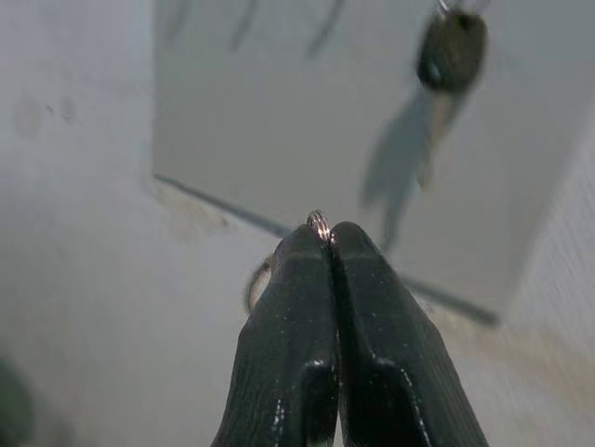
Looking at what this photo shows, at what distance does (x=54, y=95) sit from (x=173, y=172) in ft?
0.724

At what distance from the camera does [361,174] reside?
220 mm

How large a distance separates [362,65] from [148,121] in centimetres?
21.1

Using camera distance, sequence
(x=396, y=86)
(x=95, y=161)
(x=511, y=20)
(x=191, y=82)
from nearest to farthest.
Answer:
(x=511, y=20) → (x=396, y=86) → (x=191, y=82) → (x=95, y=161)

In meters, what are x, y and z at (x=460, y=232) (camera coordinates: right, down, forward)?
(0.085, 0.007, 0.195)

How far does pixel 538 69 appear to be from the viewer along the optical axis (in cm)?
15.8

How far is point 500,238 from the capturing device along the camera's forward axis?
0.607 feet

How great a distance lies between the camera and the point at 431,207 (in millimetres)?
199

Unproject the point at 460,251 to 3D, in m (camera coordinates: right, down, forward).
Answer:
(0.086, 0.018, 0.198)

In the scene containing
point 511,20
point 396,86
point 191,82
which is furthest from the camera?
point 191,82

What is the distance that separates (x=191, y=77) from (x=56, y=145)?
0.274m

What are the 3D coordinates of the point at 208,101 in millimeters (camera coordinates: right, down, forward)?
(-65, -87, 280)

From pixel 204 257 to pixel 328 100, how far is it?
0.595 feet

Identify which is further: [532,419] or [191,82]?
[191,82]

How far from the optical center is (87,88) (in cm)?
38.2

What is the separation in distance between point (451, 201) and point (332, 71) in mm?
98

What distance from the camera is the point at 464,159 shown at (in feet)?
0.599

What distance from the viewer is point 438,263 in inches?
8.13

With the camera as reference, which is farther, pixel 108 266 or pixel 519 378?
pixel 108 266

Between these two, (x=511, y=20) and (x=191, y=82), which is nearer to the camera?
(x=511, y=20)

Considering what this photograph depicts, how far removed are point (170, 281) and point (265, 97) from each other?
0.720 feet

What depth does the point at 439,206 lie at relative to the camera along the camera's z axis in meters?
0.197

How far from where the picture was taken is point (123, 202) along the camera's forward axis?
0.395m
